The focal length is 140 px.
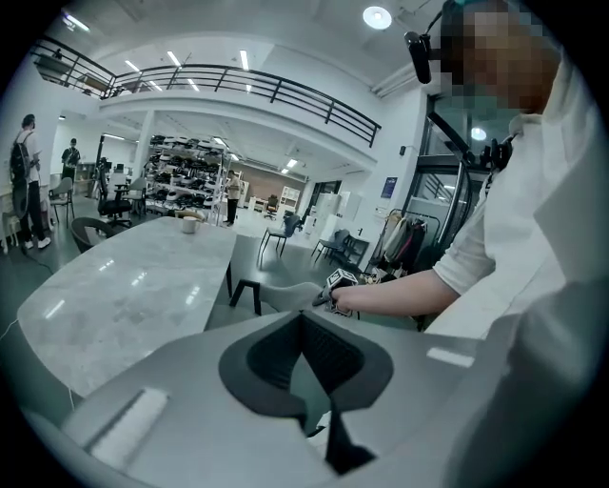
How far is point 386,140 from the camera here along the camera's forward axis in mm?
2945

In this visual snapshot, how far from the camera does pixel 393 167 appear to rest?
274.7 cm

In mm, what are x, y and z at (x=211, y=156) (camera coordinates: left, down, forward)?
(1762, -1620, 2254)

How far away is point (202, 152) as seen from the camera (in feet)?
7.104

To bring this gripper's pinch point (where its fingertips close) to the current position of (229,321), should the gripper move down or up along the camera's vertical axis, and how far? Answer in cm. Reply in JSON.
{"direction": "down", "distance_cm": 37.0}

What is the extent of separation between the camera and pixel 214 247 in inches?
29.73

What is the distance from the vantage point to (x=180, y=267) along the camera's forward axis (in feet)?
1.616

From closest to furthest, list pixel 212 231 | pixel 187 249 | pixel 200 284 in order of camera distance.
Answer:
pixel 200 284 < pixel 187 249 < pixel 212 231

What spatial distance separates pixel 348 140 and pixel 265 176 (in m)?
3.526

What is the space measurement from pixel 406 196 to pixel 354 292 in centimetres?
320.5

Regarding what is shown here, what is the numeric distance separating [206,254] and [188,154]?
2.835m

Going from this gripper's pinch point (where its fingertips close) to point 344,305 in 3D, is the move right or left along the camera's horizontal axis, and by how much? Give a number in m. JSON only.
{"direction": "right", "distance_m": 0.114}

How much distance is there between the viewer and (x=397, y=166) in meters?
2.661

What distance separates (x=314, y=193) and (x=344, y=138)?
2.388 meters

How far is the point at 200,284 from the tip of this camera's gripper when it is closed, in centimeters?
53.8

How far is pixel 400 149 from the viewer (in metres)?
2.594

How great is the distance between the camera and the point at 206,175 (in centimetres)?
236.5

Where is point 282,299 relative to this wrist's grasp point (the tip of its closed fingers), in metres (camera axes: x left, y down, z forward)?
(0.126, 0.259, 0.631)

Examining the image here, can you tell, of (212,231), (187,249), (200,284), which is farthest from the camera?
(212,231)

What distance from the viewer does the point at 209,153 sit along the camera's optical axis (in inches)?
87.66

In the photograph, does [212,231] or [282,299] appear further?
[212,231]

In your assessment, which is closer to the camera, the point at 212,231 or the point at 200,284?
the point at 200,284

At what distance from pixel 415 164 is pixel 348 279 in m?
3.512

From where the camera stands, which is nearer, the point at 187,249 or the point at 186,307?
the point at 186,307

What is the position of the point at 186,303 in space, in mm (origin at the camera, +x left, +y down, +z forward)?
(368, 195, 361)

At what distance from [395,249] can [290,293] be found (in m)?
2.273

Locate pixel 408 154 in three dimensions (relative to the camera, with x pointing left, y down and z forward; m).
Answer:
(-2.220, -1.843, 2.405)
